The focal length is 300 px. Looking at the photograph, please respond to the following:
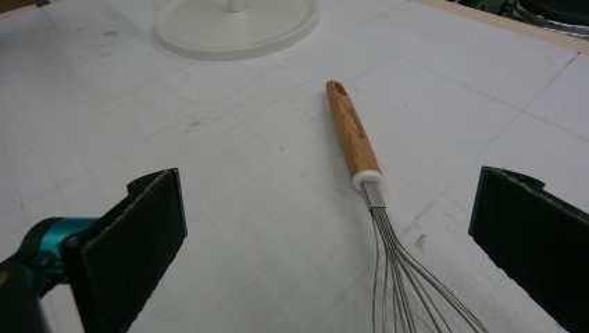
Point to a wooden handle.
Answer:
(353, 135)

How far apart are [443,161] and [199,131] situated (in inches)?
7.58

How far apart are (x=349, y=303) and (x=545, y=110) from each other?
0.776 feet

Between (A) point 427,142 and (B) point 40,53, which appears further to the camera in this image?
(B) point 40,53

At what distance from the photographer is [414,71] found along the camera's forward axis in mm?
296

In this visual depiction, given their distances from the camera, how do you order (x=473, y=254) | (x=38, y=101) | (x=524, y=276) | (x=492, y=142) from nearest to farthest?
(x=524, y=276) → (x=473, y=254) → (x=492, y=142) → (x=38, y=101)

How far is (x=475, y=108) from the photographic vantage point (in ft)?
0.844

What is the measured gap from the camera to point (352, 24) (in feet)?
1.188

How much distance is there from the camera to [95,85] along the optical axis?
0.314 m

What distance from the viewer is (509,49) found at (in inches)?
12.31

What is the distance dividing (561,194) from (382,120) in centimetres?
13.0

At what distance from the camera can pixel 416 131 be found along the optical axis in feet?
0.799

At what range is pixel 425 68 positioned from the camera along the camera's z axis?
0.980 ft

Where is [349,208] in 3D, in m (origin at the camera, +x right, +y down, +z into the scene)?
(0.036, 0.027, 0.196)

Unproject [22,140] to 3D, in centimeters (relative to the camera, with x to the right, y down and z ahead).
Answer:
(-23.6, -2.3, 26.1)

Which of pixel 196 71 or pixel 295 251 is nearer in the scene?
pixel 295 251

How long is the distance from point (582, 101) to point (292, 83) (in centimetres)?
25.1

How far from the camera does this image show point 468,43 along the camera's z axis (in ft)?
1.061
